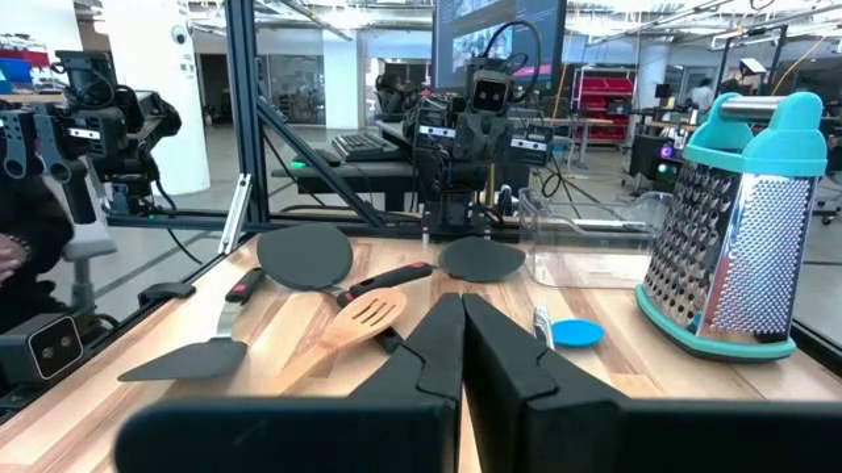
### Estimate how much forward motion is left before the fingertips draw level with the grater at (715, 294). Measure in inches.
10.8 inches

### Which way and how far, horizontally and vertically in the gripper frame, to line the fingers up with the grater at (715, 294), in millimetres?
274 millimetres right and 142 millimetres down

